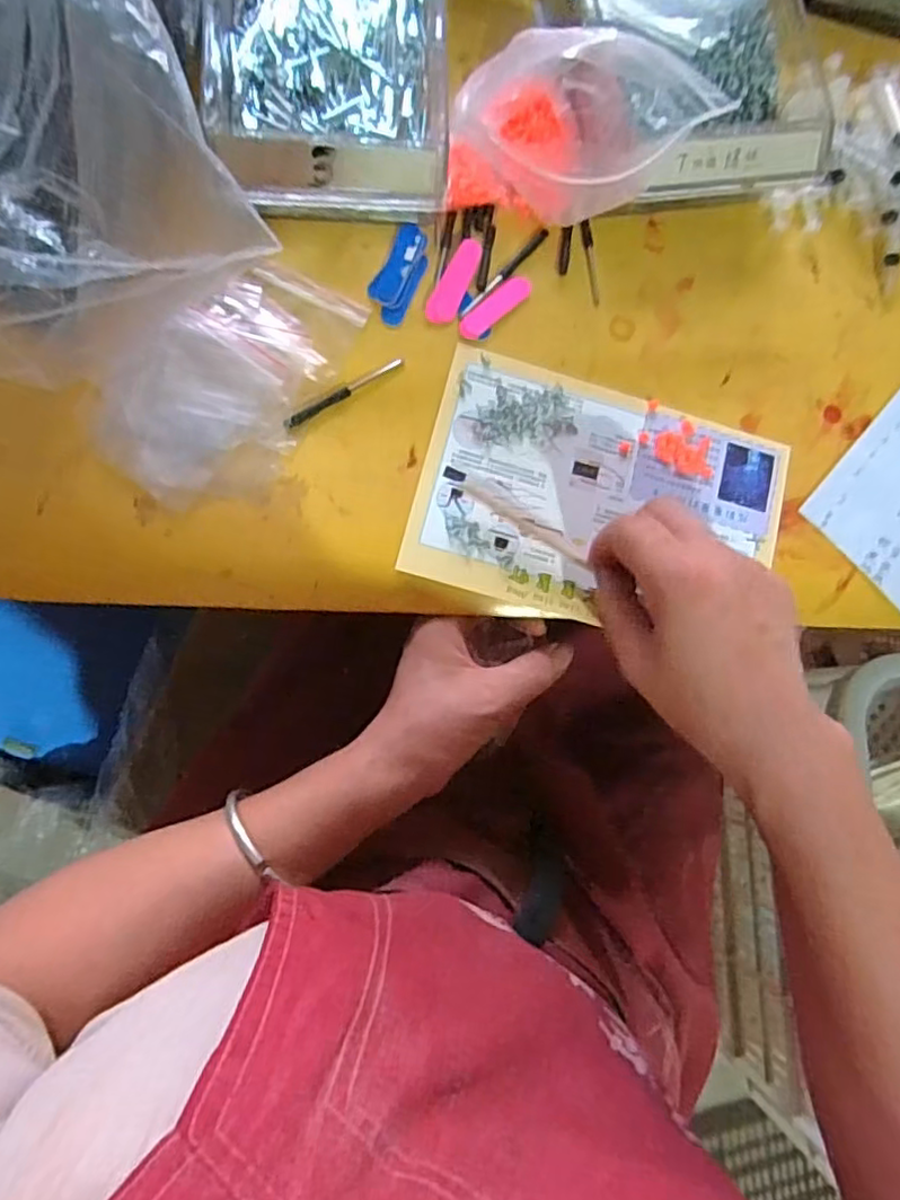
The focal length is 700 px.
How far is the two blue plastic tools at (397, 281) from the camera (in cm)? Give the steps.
Opposite edges: (423, 230), (382, 321)
Real size parallel to the image plane ~ 5.6 cm
Size in pixels = sqrt((423 - 382)**2 + (321 - 230)**2) = 100 px
Depth = focal length * real size / size in pixels = 700 * 5.6 / 100 = 39.2 cm
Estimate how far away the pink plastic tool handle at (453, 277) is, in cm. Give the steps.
Opposite edges: (479, 242), (433, 324)
Real size parallel to the image plane ~ 5.4 cm
Size in pixels = sqrt((479 - 433)**2 + (324 - 242)**2) = 94 px
Depth = focal length * real size / size in pixels = 700 * 5.4 / 94 = 40.2 cm
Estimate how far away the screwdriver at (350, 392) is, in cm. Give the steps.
Opposite edges: (285, 427), (401, 359)
Real size parallel to the image plane ~ 7.4 cm
Size in pixels = sqrt((401 - 285)**2 + (427 - 359)**2) = 134 px
Depth = focal length * real size / size in pixels = 700 * 7.4 / 134 = 38.7 cm
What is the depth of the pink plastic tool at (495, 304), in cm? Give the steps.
Opposite edges: (460, 336), (525, 278)
Real size parallel to the image plane ~ 5.0 cm
Size in pixels = sqrt((525 - 460)**2 + (336 - 278)**2) = 87 px
Depth = focal length * real size / size in pixels = 700 * 5.0 / 87 = 40.2 cm
